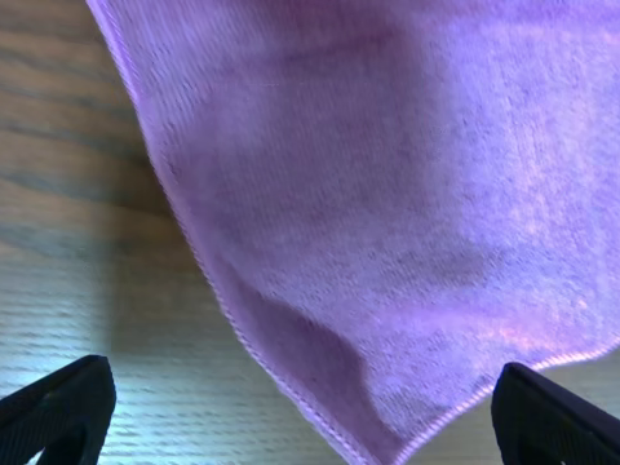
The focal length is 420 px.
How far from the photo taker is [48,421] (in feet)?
0.23

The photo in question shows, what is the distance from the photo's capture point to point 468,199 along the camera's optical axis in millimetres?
173

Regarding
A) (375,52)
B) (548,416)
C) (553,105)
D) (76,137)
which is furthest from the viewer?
(553,105)

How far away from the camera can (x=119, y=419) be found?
138 mm

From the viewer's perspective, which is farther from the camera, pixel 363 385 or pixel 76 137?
pixel 363 385

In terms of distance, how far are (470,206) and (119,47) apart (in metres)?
0.14

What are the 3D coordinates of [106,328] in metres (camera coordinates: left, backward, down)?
(0.067, -0.136, 0.032)

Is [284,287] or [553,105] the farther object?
[553,105]

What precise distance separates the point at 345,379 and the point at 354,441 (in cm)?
2.5

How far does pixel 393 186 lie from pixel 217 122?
2.76 inches

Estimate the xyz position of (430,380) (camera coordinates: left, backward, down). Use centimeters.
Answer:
(-4.9, -17.1, 6.0)

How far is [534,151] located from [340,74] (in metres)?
0.09

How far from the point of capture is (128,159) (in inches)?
5.37

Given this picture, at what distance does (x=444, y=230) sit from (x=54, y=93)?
0.15 metres

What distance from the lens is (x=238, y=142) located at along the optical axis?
0.15 m

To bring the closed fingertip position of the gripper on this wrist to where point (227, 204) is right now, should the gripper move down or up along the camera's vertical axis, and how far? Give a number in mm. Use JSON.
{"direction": "up", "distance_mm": 43}

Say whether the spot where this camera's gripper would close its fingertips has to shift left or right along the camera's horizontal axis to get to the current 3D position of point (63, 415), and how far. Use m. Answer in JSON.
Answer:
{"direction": "left", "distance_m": 0.042}

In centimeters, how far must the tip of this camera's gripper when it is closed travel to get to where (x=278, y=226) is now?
6.7

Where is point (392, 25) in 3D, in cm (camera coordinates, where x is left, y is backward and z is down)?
(-3.2, -16.2, -8.0)

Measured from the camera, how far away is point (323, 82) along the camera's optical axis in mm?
155

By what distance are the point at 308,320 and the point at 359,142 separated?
0.07 metres

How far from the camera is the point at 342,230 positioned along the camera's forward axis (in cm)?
15.8

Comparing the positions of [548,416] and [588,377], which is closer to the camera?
[548,416]

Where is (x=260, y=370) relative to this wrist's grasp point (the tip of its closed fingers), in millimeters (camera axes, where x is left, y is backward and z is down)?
(15, -56, 16)

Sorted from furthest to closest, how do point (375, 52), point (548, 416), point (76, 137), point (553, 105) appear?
point (553, 105)
point (375, 52)
point (76, 137)
point (548, 416)

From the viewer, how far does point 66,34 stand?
0.13m

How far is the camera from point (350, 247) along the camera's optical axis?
0.522ft
